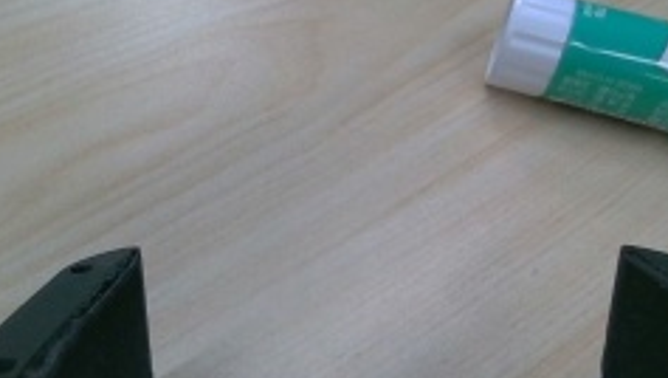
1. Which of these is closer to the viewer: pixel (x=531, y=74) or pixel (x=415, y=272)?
Pixel (x=415, y=272).
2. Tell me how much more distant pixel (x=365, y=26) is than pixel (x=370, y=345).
About 5.5 centimeters.
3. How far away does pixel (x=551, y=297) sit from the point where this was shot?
About 13.7 centimeters.
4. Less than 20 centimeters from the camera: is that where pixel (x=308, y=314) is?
Yes.
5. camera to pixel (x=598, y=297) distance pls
About 13.9 centimeters.
